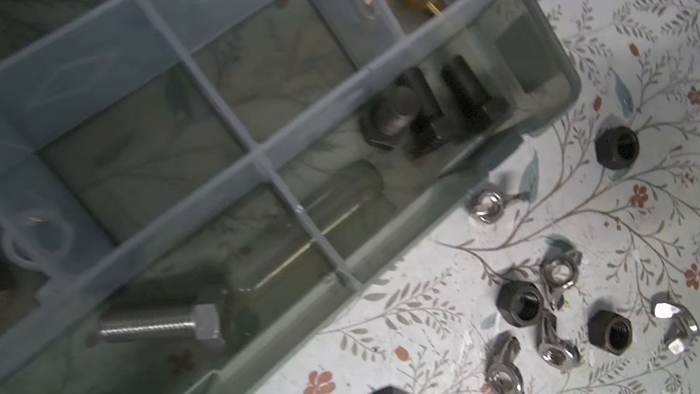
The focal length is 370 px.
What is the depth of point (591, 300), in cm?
24.4
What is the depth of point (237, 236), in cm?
18.2
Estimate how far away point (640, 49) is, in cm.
25.7
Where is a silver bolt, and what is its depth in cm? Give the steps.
Pixel: (162, 326)
Edge pixels: (98, 321), (220, 322)
Apparent size = sqrt((220 - 98)^2 + (322 - 321)^2) = 122 px
Real size: about 5.0 cm
Depth = focal length * real size / apparent size = 370 * 5.0 / 122 = 15.2 cm
